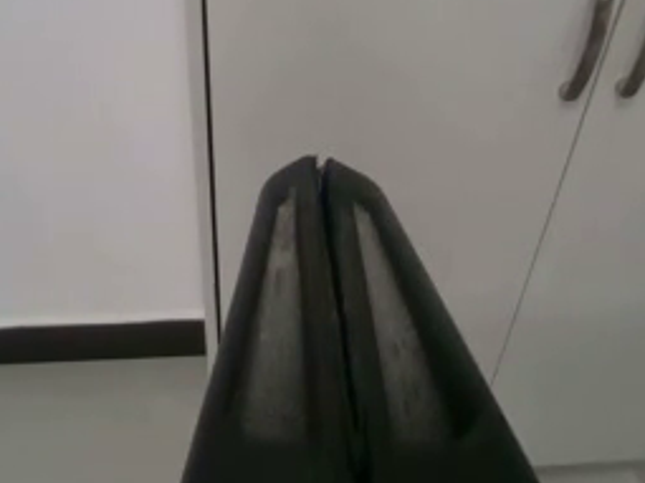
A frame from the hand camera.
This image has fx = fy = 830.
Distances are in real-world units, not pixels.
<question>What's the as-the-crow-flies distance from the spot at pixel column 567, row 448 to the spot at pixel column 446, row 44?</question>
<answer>approximately 0.577 m</answer>
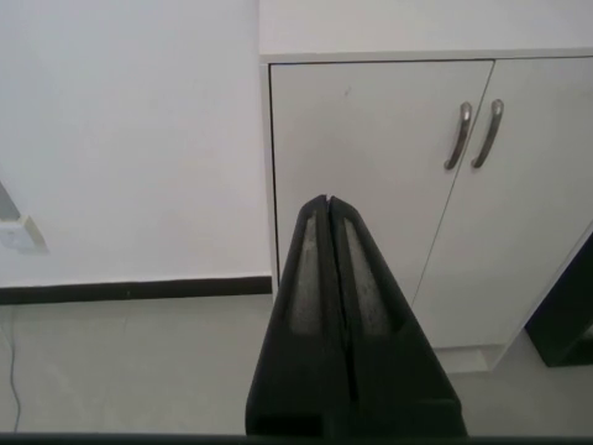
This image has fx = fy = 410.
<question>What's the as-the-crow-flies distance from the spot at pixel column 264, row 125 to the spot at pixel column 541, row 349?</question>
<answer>approximately 0.986 m</answer>
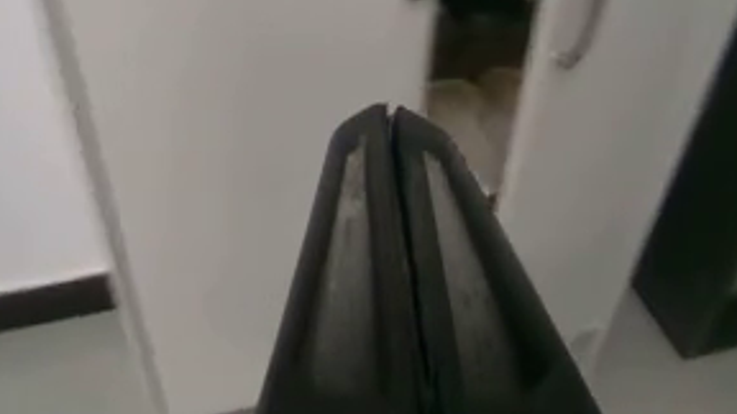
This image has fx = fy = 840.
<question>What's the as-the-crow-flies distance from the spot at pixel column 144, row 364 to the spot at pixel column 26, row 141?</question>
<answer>approximately 0.326 m</answer>
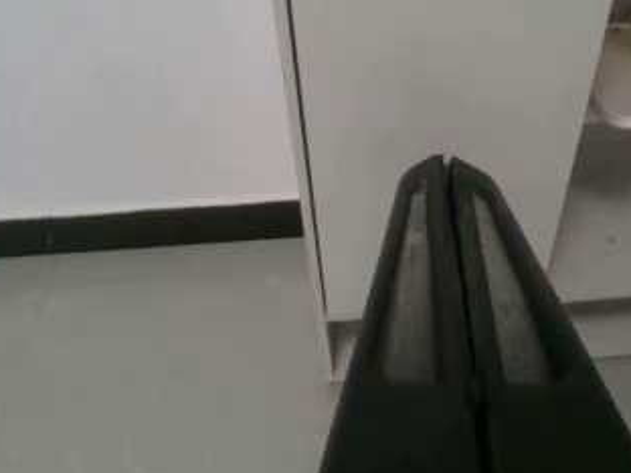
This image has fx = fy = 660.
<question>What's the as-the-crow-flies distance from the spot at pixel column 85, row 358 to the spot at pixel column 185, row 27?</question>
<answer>approximately 0.476 m</answer>
